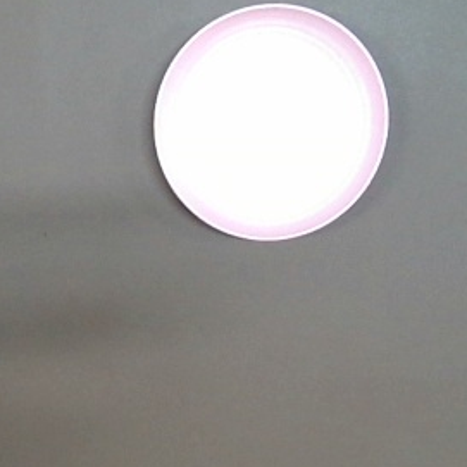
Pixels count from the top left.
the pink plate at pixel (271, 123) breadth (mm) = 198
